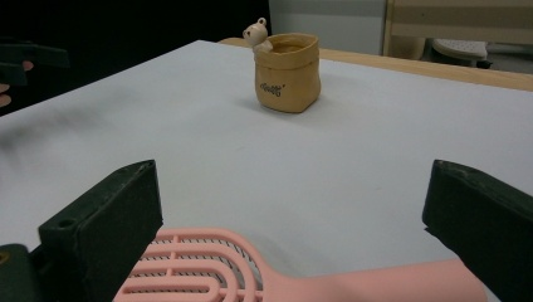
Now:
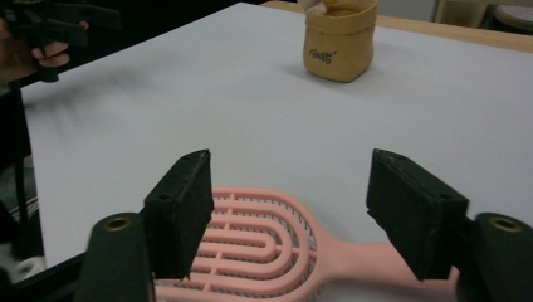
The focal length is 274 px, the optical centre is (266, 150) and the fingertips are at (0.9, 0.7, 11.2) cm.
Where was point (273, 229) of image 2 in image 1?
[217, 271]
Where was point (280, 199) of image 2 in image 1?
[226, 238]
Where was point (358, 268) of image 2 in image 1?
out of view
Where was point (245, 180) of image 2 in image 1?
[196, 219]
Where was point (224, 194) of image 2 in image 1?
[167, 237]
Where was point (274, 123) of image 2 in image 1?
[227, 157]
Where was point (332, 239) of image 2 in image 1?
[279, 276]
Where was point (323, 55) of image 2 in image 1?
[273, 89]
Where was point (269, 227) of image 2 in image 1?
[213, 269]
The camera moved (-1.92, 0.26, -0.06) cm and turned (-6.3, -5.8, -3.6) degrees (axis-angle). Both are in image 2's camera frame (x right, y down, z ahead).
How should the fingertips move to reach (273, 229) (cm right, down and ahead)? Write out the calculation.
Match in image 1: (217, 271)
Lens distortion: small
Without the rotation = (217, 271) rotated by (6.3, 5.8, 3.6) degrees = (240, 233)
Parallax in x = 240 − 273 = -33 px
Pixels from centre = 240 − 266 = -26 px
Depth = (focal length × move right − pixels from centre × move ahead) / parallax = (274 × (-1.92) − (-26) × (-0.06)) / (-33) = (-526.08 − 1.56) / (-33) = -527.64 / (-33) = 16.0 cm
Right of the camera = (x − centre x) × depth / focal length = (273 − 266) × 16.0 / 274 = 0.4 cm
Down from the camera = (y − centre y) × depth / focal length = (229 − 150) × 16.0 / 274 = 4.6 cm
From the fingertips = (right, down, depth) − fingertips = (0.4, 4.6, 16.0) − (0.9, 0.7, 11.2) = (-0.5, 3.9, 4.8) cm
Is that point where the fingertips would close? no
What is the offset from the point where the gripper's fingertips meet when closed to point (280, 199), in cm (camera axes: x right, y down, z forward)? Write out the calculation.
Match in image 1: (226, 238)
Lens distortion: small
Without the rotation = (226, 238) rotated by (6.3, 5.8, 3.6) degrees = (250, 203)
Parallax in x = 250 − 280 = -30 px
Pixels from centre = 250 − 266 = -16 px
Depth = (focal length × move right − pixels from centre × move ahead) / parallax = (274 × (-1.92) − (-16) × (-0.06)) / (-30) = (-526.08 − 0.96) / (-30) = -527.04 / (-30) = 17.6 cm
Right of the camera = (x − centre x) × depth / focal length = (280 − 266) × 17.6 / 274 = 0.9 cm
Down from the camera = (y − centre y) × depth / focal length = (199 − 150) × 17.6 / 274 = 3.1 cm
From the fingertips = (right, down, depth) − fingertips = (0.9, 3.1, 17.6) − (0.9, 0.7, 11.2) = (0.0, 2.4, 6.4) cm
Is that point where the fingertips would close? no
